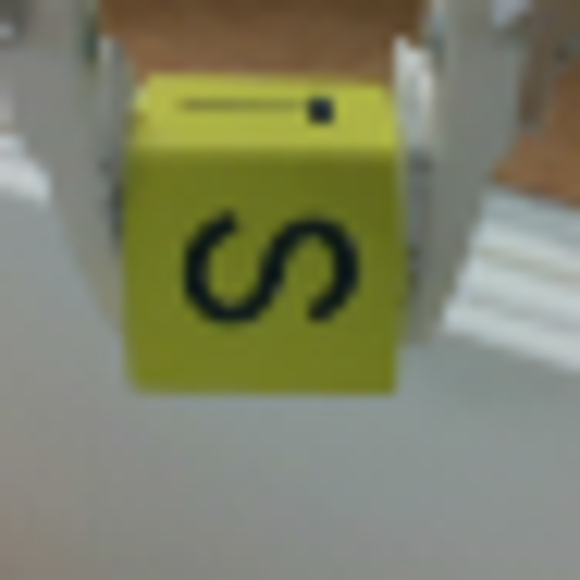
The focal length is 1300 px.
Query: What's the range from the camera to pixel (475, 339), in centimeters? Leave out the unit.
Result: 26.0
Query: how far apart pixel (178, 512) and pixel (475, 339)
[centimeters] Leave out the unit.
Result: 10.3
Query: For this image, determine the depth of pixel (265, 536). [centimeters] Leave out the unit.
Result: 31.6
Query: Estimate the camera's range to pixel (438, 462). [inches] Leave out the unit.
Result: 11.0
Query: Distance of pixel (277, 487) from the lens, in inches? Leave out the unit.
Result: 12.0
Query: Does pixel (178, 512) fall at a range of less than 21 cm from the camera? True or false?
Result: false
